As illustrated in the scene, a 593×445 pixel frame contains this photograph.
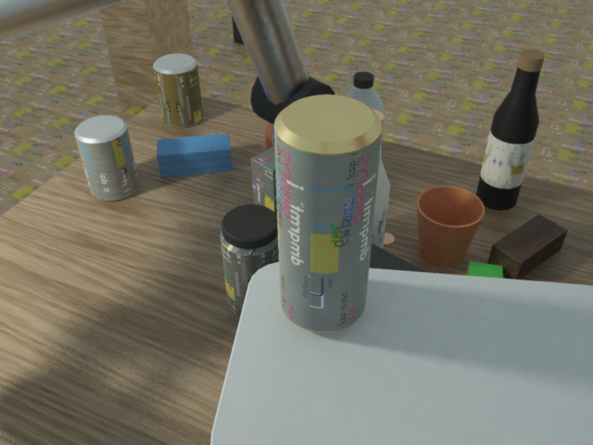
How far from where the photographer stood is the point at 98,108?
9.935 ft

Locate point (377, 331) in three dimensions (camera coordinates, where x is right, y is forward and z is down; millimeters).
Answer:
(49, 368, 65)

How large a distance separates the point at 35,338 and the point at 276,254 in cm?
30.8

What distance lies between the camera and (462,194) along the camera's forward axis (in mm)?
812

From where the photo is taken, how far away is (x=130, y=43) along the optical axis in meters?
2.828

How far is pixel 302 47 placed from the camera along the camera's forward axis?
3557 mm

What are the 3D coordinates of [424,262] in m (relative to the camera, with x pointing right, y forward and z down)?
(0.171, 0.822, 0.054)

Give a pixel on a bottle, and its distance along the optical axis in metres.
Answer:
(511,136), 0.826 metres

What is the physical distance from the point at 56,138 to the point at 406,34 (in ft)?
6.876

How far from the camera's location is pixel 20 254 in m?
0.841

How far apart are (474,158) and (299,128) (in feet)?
8.241

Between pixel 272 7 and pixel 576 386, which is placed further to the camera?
pixel 272 7

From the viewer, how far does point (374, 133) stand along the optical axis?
0.957ft

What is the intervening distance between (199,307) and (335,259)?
0.470 meters

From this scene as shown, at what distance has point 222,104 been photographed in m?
1.153

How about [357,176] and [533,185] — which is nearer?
[357,176]

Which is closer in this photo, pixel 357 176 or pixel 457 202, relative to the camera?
pixel 357 176

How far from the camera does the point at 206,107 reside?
1.145 metres
